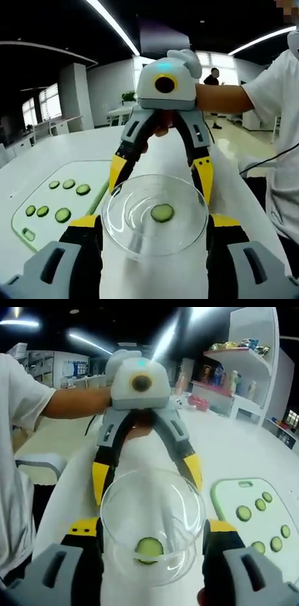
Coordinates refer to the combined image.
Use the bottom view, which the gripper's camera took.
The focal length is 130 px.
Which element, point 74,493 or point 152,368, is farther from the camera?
point 74,493

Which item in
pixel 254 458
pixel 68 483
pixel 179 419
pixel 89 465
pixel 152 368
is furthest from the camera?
pixel 254 458

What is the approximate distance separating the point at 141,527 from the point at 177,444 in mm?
107

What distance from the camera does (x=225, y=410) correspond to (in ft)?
2.441

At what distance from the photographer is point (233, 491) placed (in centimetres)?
20.8

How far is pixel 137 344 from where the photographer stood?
435.2cm

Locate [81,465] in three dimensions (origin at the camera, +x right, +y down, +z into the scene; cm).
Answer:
(-13.6, 1.8, 23.8)

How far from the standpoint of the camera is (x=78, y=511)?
16.0cm

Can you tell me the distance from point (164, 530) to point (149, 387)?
0.168 m

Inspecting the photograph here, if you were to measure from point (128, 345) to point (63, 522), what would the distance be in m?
6.829

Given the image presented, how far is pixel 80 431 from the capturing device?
2.123m

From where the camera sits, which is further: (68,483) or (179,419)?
(68,483)

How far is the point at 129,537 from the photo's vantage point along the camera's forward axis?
127 mm

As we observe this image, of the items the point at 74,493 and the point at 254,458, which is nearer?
the point at 74,493

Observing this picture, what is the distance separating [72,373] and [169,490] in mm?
7108

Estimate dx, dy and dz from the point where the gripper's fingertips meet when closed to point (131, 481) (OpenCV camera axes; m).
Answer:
(-0.039, -0.026, 0.027)

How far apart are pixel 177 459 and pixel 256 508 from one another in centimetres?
19.1

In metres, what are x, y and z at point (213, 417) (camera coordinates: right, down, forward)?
(0.343, -0.211, 0.630)

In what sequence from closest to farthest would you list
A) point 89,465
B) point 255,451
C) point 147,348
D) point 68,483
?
point 68,483, point 89,465, point 255,451, point 147,348

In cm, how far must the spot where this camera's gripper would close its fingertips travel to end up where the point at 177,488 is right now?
3.6

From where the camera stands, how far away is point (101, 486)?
0.132 meters

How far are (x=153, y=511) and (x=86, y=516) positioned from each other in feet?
0.313

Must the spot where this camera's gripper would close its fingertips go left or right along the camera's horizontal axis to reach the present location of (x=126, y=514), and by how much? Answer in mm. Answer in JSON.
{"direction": "left", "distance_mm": 43}

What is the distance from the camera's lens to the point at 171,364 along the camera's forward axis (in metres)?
4.878

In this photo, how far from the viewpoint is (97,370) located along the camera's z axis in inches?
207.73

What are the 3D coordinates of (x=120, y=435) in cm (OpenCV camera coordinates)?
(-3.7, -2.7, 16.6)

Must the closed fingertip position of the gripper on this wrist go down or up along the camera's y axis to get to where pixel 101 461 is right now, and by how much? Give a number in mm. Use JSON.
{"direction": "up", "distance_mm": 50}
